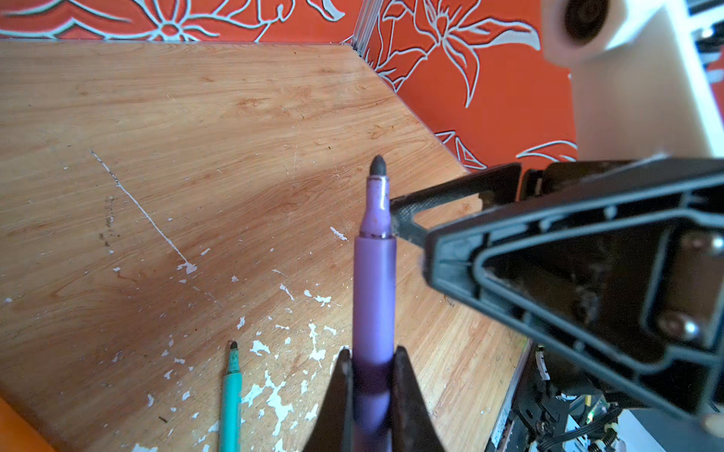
Which has the larger distance to the camera, the spot at (389, 271) or the green pen at (230, 394)? Reply in plain English. I think the green pen at (230, 394).
Which is the closer of the two, the spot at (643, 31) or the spot at (338, 123)? Reply in plain English. I'd say the spot at (643, 31).
32 mm: is the spot at (658, 293) farther than that from the camera? True or false? True
Tell me the distance between the camera and the spot at (144, 393). Measure in mm. Reply in plain English. Its depth is about 206 mm.
what's the real distance the spot at (338, 123) to the green pen at (230, 394)
Measure in mm. Reply in plain English. Roughly 418 mm.
Tell me how far into the scene the spot at (627, 63) sits, measured from the camera. Measure in mm. Reply in plain English. Depth: 95 mm.
